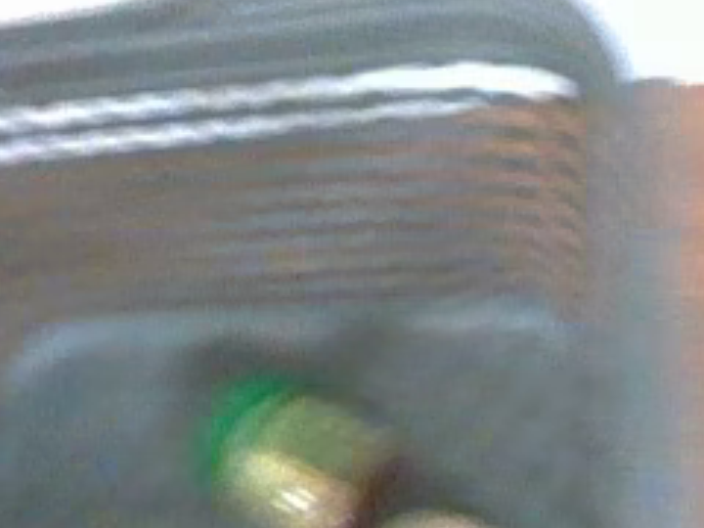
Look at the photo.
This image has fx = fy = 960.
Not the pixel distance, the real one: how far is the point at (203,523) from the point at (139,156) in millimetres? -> 216 mm
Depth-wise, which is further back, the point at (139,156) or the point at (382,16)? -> the point at (139,156)
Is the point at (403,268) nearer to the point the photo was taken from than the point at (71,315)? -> yes
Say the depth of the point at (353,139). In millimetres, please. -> 398 mm
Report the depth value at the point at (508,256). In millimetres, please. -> 478 mm
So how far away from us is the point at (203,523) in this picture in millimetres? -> 538 mm
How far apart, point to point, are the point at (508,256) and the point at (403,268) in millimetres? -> 58 mm
